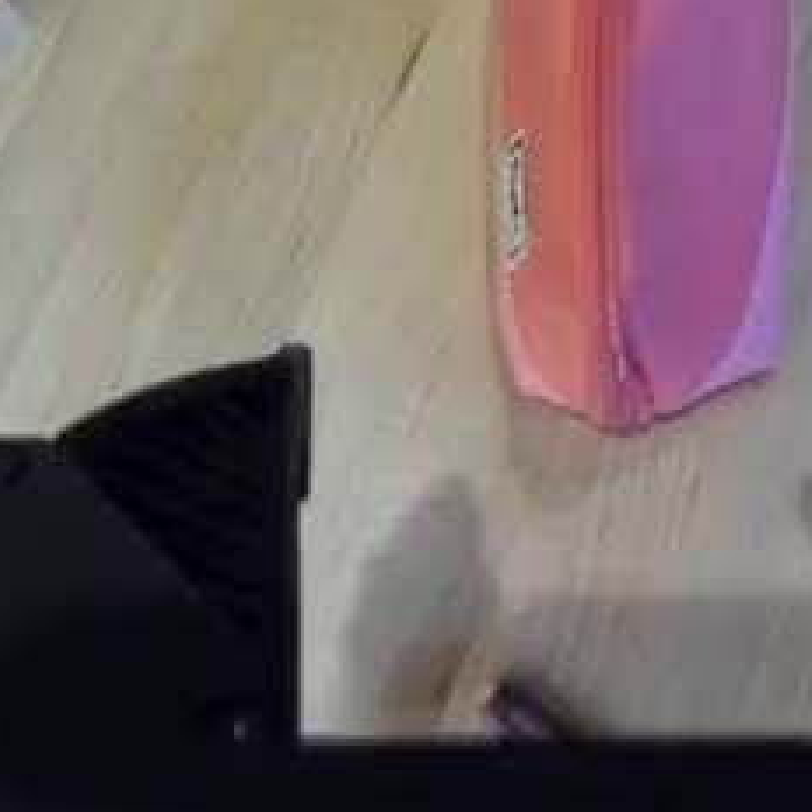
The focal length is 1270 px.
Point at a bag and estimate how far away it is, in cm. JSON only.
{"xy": [642, 71], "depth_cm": 31.8}
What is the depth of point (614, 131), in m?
0.309
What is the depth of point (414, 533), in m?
0.387
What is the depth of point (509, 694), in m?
0.360
